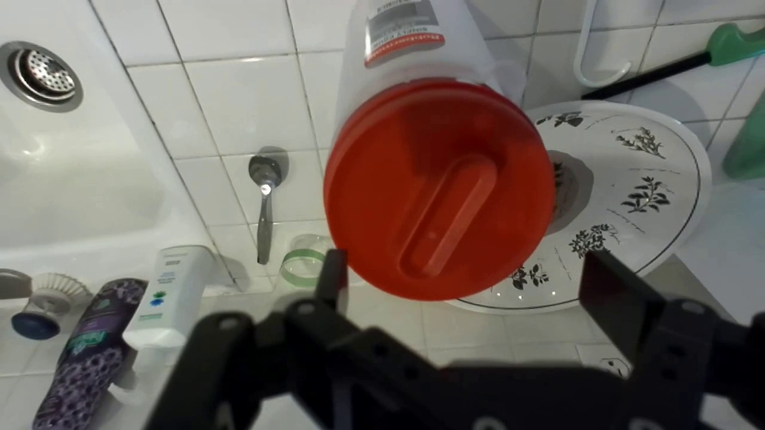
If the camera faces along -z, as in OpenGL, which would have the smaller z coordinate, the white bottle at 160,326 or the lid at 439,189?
The white bottle
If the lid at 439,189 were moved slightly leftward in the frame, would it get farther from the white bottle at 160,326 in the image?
No
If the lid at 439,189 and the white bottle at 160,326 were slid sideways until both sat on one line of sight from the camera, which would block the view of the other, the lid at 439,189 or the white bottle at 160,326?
The lid
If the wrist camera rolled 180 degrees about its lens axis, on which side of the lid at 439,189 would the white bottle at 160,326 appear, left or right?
Right
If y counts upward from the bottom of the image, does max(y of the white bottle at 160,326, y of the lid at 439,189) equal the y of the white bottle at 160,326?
No
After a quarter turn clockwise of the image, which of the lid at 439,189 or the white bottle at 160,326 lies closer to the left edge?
The white bottle
